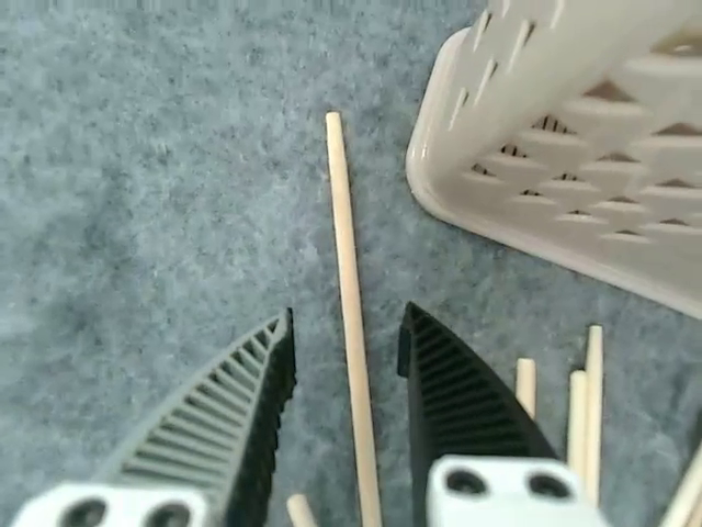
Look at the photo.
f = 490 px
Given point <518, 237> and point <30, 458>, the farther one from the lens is point <518, 237>.
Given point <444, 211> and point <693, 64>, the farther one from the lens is point <444, 211>.
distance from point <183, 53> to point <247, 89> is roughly 0.9 in
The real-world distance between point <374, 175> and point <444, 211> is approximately 1.1 in.
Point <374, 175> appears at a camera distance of 6.6 in.
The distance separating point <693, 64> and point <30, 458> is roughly 6.7 in.
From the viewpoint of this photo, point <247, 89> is 6.5 in away.
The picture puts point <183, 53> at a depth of 6.4 in.
